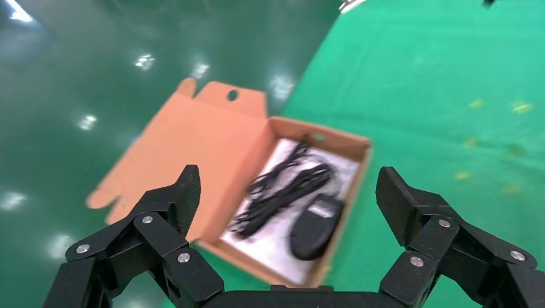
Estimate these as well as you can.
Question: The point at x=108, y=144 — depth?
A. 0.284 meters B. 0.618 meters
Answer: B

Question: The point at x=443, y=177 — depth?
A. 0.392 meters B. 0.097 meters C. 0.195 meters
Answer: A

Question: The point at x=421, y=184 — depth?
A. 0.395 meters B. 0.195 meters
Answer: A

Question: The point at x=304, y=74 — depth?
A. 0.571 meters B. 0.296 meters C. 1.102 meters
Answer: A

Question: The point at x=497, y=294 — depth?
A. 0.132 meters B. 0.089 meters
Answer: B

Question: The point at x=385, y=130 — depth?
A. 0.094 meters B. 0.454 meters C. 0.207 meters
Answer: B

